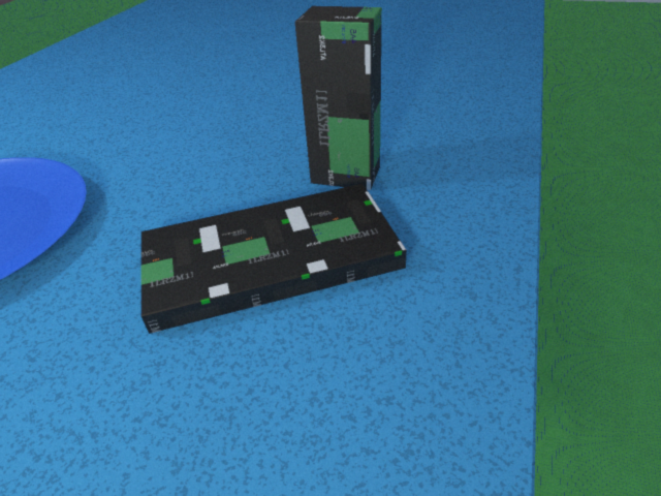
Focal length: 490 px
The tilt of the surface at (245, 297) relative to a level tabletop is 90 degrees.
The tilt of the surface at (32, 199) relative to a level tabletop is 0 degrees.
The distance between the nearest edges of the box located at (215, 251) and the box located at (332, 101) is 0.02 m.
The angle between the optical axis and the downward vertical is 49 degrees.
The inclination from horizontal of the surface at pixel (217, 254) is 0 degrees.
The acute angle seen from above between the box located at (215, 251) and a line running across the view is 17 degrees.
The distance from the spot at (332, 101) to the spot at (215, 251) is 0.17 m.
